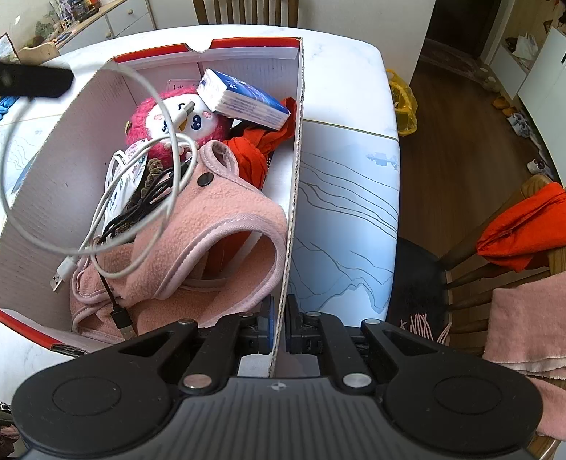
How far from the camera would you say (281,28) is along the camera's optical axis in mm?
420

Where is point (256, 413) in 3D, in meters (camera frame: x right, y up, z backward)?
(-0.005, -0.035, -0.044)

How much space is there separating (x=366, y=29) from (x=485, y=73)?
1704 millimetres

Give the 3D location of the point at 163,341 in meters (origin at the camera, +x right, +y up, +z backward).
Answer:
(-0.037, -0.035, -0.073)

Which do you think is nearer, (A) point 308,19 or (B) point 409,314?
(B) point 409,314

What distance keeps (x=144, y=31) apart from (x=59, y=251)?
130.9 cm

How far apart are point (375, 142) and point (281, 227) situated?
21.9cm

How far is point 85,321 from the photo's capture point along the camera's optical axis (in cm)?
18.7

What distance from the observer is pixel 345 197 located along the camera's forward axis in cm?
25.1

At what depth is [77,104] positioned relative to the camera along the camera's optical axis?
183 mm

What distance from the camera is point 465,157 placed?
122.8 cm

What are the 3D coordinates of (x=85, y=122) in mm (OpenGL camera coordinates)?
(-194, 108, -200)

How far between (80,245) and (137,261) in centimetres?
12.7

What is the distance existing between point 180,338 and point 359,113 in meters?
0.317

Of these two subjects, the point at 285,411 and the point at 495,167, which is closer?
the point at 285,411

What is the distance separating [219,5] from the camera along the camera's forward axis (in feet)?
2.717

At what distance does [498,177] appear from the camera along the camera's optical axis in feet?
3.899

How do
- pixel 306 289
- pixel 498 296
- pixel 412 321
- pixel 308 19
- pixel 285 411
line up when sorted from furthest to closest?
pixel 308 19 > pixel 412 321 > pixel 498 296 > pixel 306 289 > pixel 285 411

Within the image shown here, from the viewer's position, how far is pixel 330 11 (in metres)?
0.841

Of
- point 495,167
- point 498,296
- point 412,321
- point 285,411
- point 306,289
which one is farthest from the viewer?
point 495,167

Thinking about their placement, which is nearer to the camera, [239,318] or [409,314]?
[239,318]

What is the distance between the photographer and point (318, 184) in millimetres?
258

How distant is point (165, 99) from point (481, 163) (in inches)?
64.07
